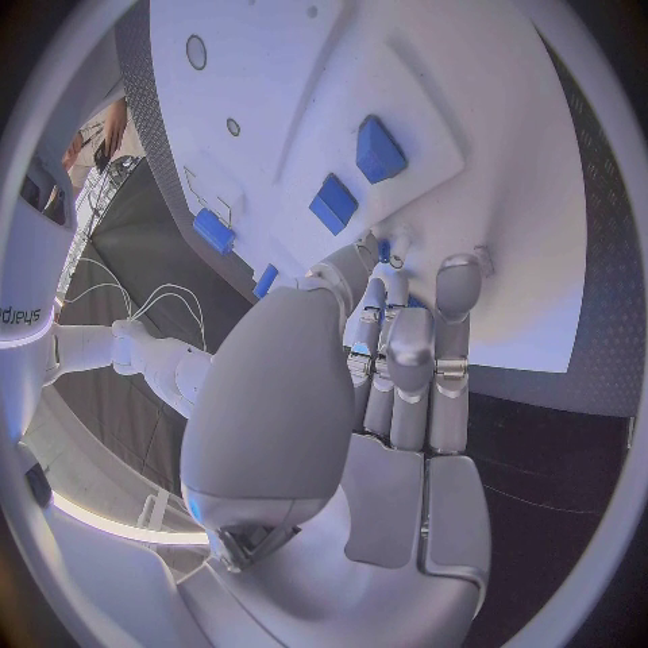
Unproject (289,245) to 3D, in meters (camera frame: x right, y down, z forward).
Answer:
(-0.041, -0.069, 0.188)

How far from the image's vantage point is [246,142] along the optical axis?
3.83 inches

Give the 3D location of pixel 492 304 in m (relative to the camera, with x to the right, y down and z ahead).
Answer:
(0.115, -0.012, 0.097)

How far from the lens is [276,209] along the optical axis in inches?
6.01

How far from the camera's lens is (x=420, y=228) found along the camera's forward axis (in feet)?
0.314

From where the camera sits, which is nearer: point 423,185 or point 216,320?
point 423,185

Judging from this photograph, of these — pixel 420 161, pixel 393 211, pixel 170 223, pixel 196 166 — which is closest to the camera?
pixel 420 161

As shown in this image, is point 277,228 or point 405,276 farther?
point 277,228

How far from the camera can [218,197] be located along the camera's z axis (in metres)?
0.146

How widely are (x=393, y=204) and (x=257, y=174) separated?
109 millimetres

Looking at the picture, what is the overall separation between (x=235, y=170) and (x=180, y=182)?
0.199 m

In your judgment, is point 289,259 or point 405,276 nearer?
point 405,276

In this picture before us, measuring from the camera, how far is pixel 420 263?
115 millimetres

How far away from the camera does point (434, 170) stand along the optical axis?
0.199 ft

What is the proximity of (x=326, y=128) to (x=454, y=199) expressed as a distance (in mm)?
70

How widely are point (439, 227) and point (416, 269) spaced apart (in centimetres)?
3.6

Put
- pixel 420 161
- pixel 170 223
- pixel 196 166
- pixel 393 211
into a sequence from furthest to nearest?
pixel 170 223 → pixel 196 166 → pixel 393 211 → pixel 420 161

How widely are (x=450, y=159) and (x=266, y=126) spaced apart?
99 mm

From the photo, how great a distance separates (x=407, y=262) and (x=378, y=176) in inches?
2.84

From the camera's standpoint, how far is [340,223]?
0.309 feet

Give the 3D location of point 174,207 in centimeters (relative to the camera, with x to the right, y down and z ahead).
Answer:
(-36.4, -22.6, 31.4)

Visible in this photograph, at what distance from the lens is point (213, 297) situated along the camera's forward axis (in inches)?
38.51

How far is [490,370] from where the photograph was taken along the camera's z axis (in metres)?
0.149
